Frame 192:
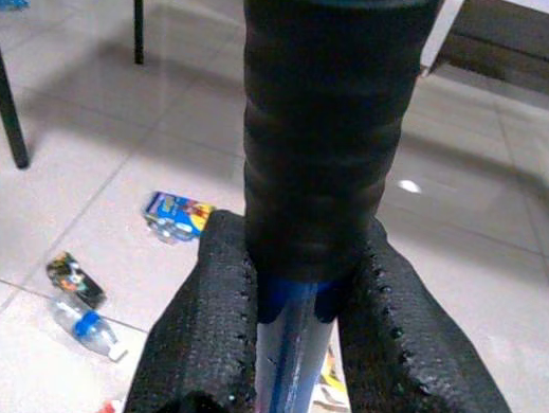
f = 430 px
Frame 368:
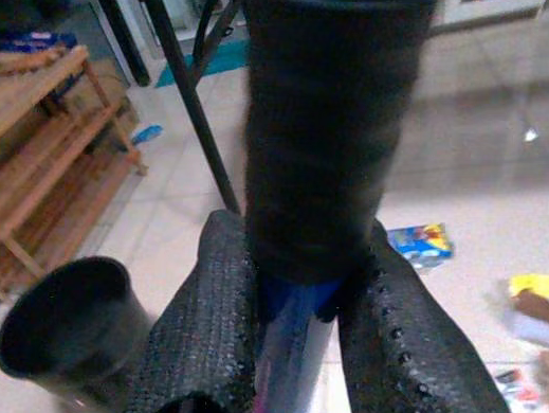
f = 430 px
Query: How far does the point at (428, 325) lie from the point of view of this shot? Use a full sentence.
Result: The point at (428, 325) lies at roughly 2.5 in from the camera.
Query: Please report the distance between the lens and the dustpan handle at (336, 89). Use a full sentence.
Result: The dustpan handle at (336, 89) is at a depth of 2.1 in.
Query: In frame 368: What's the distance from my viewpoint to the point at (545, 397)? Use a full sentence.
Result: The camera sees the point at (545, 397) at a depth of 27.9 in.
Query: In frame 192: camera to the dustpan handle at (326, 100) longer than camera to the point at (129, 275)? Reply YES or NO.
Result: NO.
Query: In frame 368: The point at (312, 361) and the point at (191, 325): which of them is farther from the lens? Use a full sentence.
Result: Of the point at (312, 361) and the point at (191, 325), the one with the larger depth is the point at (312, 361).
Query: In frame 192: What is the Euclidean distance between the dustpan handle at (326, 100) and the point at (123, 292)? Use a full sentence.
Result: The direct distance between the dustpan handle at (326, 100) and the point at (123, 292) works out to 32.9 in.
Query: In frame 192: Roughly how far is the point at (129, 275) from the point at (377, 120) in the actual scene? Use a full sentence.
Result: The Euclidean distance from the point at (129, 275) to the point at (377, 120) measures 33.6 in.
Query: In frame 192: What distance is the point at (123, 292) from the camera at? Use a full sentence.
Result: The point at (123, 292) has a depth from the camera of 32.2 in.
